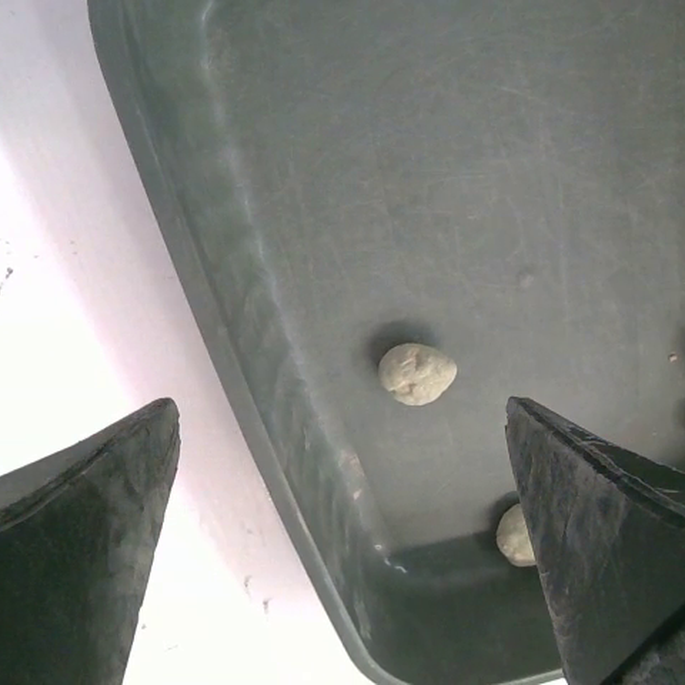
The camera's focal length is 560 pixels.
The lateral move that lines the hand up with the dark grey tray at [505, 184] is 0.069 metres to the right.
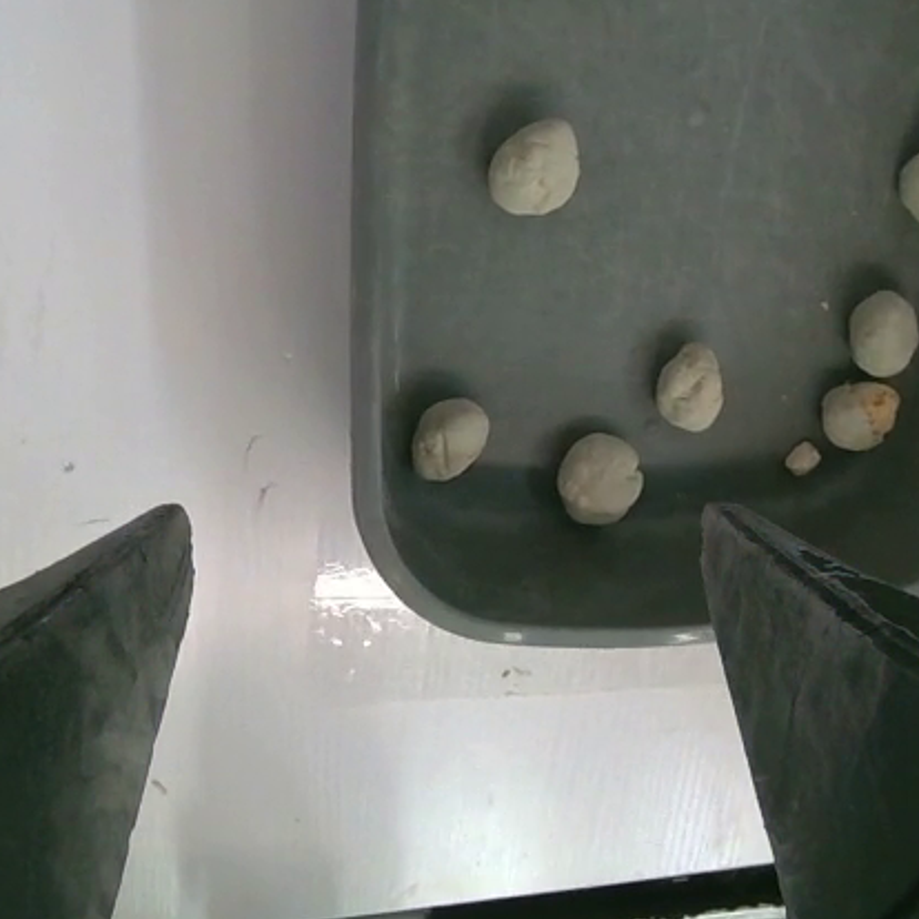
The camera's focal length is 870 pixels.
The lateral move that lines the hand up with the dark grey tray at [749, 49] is 0.108 metres to the right.
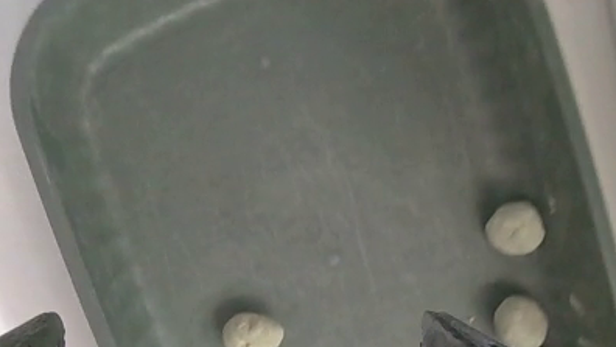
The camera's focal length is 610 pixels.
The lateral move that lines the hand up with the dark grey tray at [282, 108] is 0.021 metres to the right.
